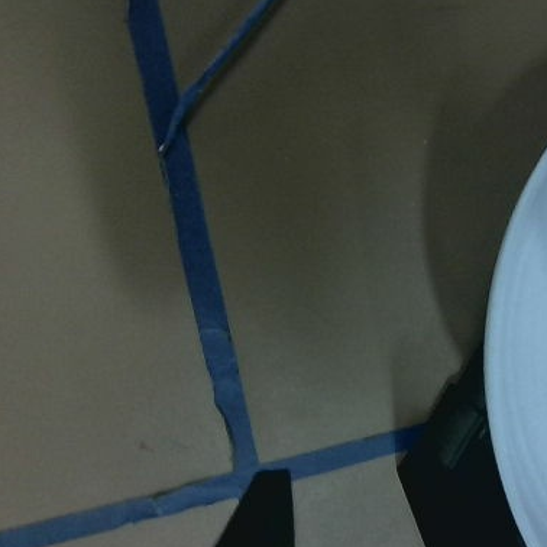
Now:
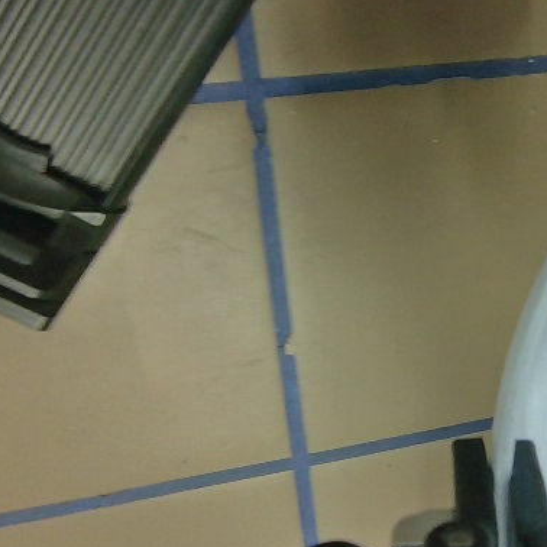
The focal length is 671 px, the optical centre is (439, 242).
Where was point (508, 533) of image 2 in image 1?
on the gripper
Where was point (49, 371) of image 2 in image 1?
out of view
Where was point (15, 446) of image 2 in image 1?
out of view
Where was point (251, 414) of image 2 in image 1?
out of view
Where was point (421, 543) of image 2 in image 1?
on the gripper
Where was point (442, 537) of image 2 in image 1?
on the gripper
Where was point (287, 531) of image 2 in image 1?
out of view
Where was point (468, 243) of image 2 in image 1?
out of view
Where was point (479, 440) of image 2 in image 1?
on the gripper
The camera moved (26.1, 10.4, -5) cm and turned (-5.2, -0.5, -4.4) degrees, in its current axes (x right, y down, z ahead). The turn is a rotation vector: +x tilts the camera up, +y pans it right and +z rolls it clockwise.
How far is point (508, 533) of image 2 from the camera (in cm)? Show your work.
In image 1: it moves with the camera, so can't triangulate
Estimated depth ≈ 13.3 cm
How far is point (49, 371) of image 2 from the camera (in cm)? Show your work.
In image 1: out of view, so can't triangulate
Estimated depth ≈ 37.5 cm
